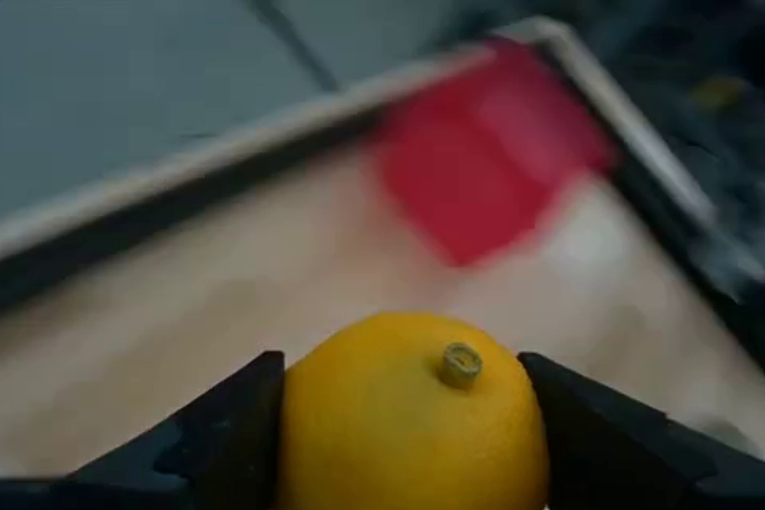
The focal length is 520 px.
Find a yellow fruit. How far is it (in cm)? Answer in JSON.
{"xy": [415, 437], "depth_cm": 7.9}
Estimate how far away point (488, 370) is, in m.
0.089
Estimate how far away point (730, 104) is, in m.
2.535
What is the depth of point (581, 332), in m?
0.417
